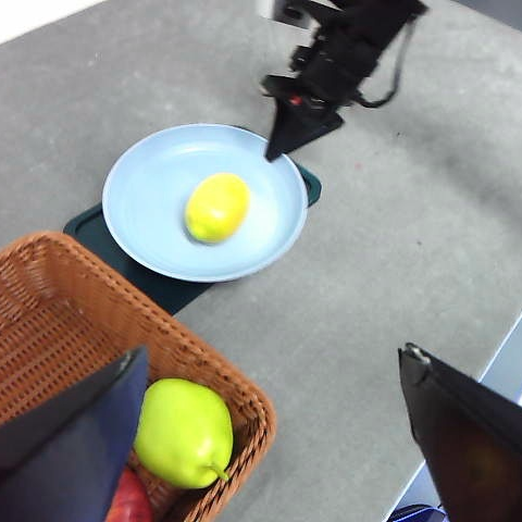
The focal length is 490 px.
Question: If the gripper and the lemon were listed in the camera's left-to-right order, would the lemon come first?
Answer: Yes.

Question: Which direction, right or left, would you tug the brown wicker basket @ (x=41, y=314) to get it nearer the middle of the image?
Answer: Right.

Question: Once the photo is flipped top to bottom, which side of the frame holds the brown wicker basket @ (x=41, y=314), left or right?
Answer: Left.

